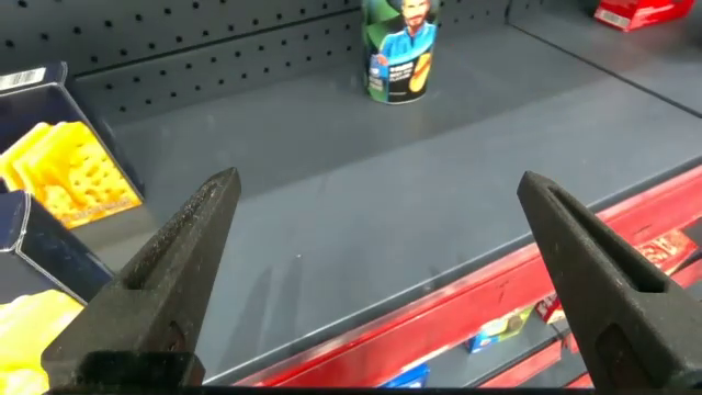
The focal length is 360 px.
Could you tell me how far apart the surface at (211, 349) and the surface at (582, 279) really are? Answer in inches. It comes to 6.8 inches.
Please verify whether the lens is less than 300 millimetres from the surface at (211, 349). Yes.
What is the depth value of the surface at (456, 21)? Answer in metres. Approximately 0.435 metres.
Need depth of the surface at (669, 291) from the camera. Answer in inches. I'd estimate 3.0 inches.
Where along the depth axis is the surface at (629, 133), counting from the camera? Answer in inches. It's about 12.0 inches away.
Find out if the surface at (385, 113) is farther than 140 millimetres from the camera Yes.
